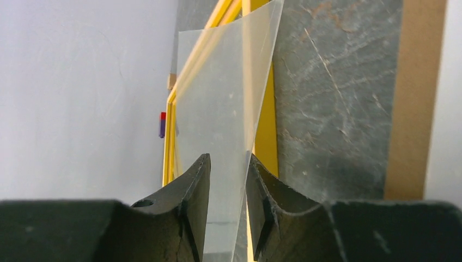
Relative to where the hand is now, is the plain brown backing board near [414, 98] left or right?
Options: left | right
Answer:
right
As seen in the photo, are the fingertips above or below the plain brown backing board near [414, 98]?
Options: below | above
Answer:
below
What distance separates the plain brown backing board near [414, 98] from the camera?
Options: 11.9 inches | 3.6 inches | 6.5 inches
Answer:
3.6 inches
